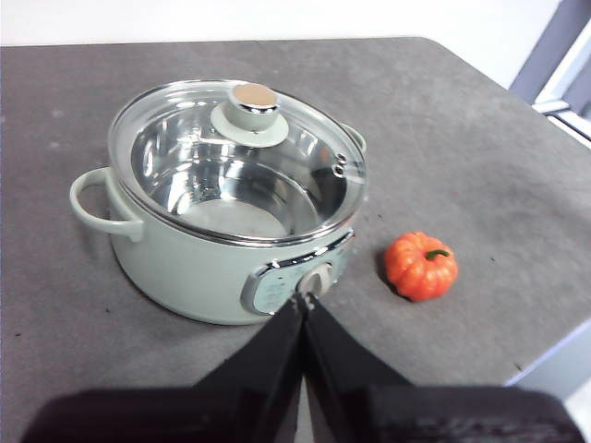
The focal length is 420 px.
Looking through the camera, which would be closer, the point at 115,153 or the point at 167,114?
the point at 115,153

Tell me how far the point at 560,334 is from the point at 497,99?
64.5cm

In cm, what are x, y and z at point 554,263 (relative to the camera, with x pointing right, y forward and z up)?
(36.1, 60.4, -5.9)

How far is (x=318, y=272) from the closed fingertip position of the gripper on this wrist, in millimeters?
234

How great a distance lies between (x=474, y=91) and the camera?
98.2cm

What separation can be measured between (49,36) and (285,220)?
21.77 inches

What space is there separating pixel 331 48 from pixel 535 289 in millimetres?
705

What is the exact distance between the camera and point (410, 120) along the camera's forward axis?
81.4cm

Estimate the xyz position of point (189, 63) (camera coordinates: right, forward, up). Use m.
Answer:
(-0.208, 0.781, 0.295)

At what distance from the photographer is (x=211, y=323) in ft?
1.322

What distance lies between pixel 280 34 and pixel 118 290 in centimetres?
75.6

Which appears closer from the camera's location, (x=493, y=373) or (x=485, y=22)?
(x=493, y=373)

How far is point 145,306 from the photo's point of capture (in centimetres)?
41.6

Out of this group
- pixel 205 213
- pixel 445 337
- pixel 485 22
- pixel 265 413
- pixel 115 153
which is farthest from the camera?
pixel 485 22

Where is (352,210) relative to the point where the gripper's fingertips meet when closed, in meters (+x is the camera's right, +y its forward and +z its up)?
(0.045, 0.245, 0.037)

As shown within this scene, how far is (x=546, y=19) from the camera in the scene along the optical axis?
60.94 inches

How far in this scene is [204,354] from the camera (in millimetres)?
395

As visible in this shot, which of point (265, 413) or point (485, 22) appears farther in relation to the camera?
point (485, 22)

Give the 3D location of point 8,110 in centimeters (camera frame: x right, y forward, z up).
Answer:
(-40.0, 57.3, 15.3)

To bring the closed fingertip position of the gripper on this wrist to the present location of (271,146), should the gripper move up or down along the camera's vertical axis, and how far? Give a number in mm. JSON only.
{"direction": "up", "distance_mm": 94}

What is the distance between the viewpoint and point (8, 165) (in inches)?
19.84

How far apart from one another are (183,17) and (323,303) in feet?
2.143

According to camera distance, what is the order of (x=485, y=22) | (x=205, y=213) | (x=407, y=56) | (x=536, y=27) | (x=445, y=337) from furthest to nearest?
(x=536, y=27) > (x=485, y=22) > (x=407, y=56) > (x=205, y=213) > (x=445, y=337)

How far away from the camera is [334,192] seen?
43.2 cm

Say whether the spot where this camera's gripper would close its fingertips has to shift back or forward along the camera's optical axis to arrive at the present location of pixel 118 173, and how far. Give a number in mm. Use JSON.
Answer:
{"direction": "forward", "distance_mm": 207}

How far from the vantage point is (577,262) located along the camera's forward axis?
0.617 metres

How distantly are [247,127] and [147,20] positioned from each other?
1.863ft
